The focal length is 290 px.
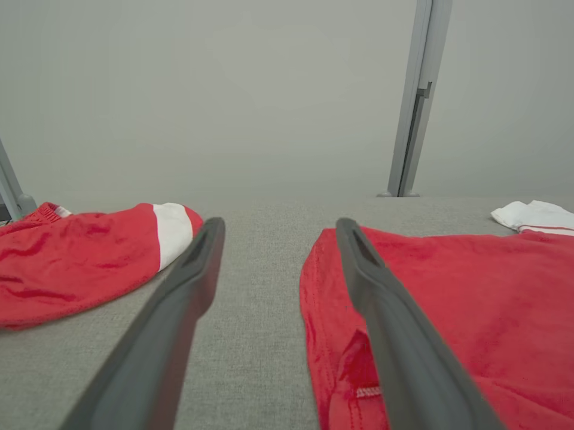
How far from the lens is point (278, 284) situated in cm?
27.8

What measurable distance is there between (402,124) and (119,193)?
0.73 meters

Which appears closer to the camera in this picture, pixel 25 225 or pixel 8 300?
pixel 8 300

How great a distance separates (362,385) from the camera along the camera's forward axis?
18.4cm

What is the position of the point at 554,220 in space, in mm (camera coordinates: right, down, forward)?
(350, 7, 368)

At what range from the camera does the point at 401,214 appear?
0.39m

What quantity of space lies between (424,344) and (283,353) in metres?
0.18

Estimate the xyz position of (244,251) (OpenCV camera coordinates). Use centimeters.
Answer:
(-4.6, 4.1, 32.5)

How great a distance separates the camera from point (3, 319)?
23.4 centimetres

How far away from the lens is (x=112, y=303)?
0.868 ft

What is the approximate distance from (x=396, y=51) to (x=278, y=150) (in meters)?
0.33

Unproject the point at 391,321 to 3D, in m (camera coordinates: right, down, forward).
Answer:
(0.024, 0.025, 0.067)

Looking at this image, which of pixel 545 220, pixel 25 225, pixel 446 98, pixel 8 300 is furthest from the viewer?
pixel 446 98

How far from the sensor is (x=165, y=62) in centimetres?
61.3

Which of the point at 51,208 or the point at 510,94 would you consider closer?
the point at 51,208

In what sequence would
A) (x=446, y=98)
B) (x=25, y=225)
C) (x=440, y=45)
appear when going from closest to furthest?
1. (x=25, y=225)
2. (x=440, y=45)
3. (x=446, y=98)

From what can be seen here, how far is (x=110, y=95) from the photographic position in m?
0.65

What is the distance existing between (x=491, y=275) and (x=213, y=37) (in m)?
0.63

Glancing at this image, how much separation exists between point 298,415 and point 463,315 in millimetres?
152

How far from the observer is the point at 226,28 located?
1.901 ft

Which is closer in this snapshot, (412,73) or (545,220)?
(545,220)

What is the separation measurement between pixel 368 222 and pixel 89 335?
31.2cm

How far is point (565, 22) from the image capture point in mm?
552
